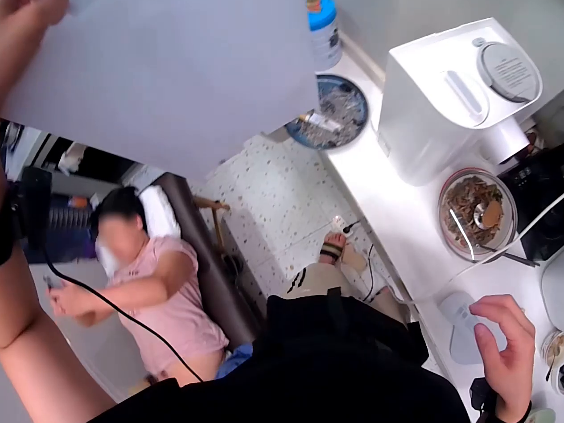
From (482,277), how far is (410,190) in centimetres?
28.0

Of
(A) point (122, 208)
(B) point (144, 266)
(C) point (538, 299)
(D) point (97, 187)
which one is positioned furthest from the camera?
(D) point (97, 187)

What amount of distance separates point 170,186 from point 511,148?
1073 millimetres

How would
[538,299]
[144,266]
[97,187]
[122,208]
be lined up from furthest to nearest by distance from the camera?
[97,187], [122,208], [144,266], [538,299]

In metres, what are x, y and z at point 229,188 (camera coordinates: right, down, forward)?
(-0.318, -0.140, 1.644)

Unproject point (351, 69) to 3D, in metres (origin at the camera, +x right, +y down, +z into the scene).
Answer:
(0.176, -0.388, 0.654)

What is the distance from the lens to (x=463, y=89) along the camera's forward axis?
0.253 m

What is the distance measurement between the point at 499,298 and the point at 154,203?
1.059m

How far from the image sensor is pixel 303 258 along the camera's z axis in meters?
1.441

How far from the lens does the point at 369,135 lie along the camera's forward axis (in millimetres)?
613

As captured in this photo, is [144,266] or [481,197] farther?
[144,266]

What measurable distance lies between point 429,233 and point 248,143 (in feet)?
4.371

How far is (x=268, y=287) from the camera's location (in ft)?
4.912

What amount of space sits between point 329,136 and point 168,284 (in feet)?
1.957

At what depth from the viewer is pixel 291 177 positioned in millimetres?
1524

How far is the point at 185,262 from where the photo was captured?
0.865 metres

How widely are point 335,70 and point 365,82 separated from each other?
0.285ft

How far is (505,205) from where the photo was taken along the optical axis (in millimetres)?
486

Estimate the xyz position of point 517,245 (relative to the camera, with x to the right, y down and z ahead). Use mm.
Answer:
(573, 76, 483)

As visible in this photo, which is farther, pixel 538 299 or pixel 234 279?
pixel 234 279

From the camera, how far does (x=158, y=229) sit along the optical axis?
0.948 m

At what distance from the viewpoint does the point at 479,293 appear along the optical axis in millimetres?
517

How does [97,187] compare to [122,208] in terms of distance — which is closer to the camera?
[122,208]
